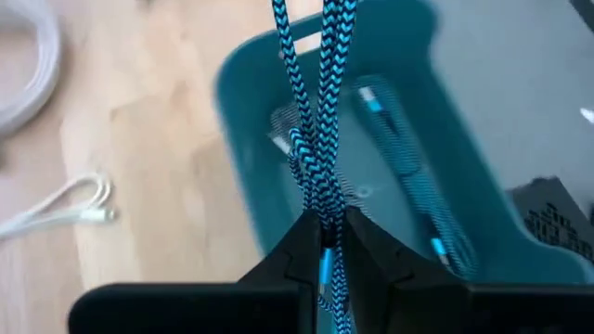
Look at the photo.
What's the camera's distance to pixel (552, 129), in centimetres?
Maybe 22.8 centimetres.
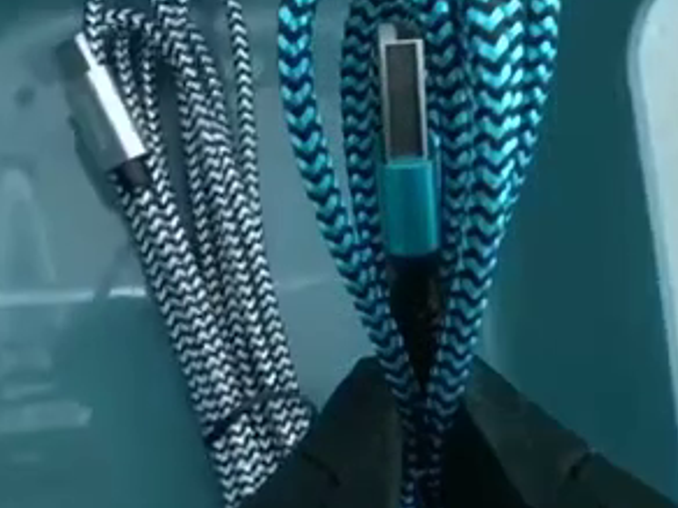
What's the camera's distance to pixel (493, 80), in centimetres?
Maybe 7.4 centimetres.
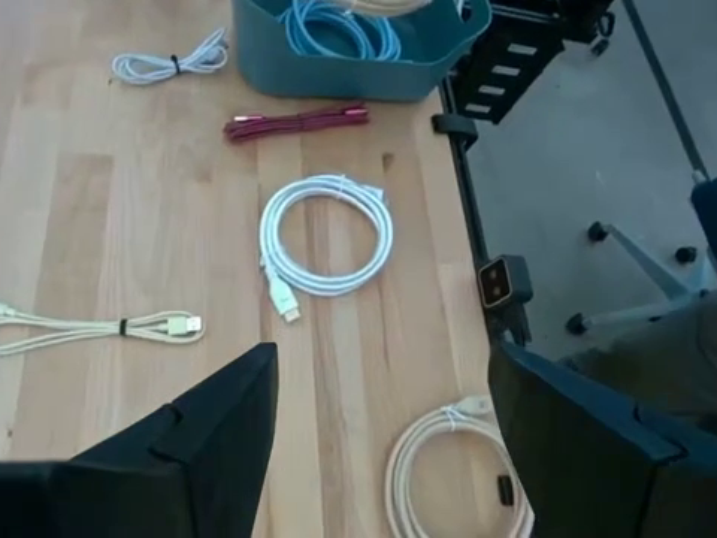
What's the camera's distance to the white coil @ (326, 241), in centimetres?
Maybe 49.1 centimetres.
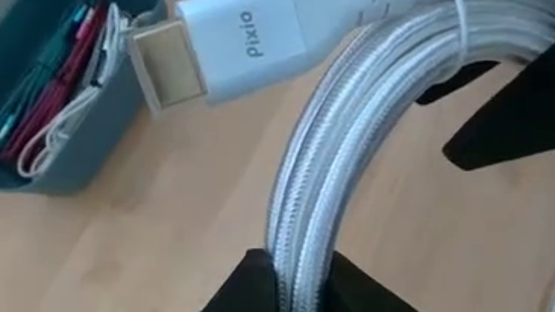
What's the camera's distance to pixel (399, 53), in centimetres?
Maybe 10.2 centimetres.
